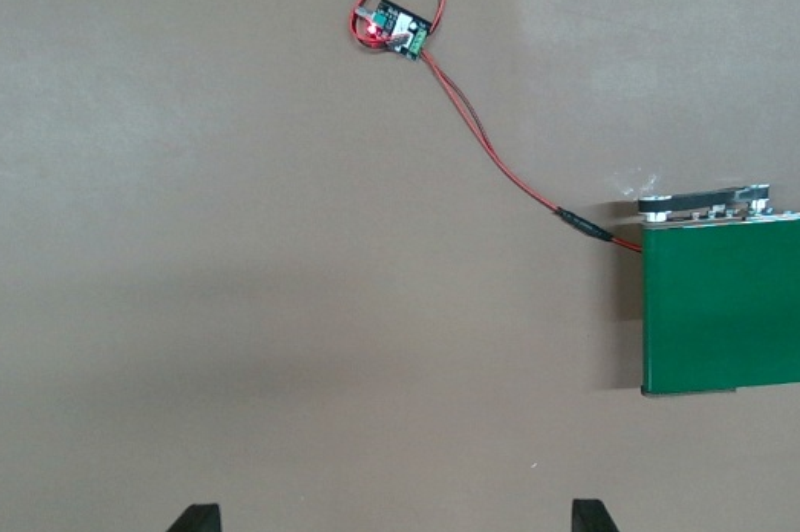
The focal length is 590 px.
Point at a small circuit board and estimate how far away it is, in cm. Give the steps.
Pixel: (407, 31)
Endpoints: (370, 16), (423, 42)
Span in the image = √((423 - 370)² + (42 - 16)²) = 59 px
Real span ≈ 5.1 cm
Distance = focal length · real span / span in the image = 590 · 5.1 / 59 = 51.0 cm
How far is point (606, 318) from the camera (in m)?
0.585
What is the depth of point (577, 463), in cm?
62.1
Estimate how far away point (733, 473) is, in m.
0.623
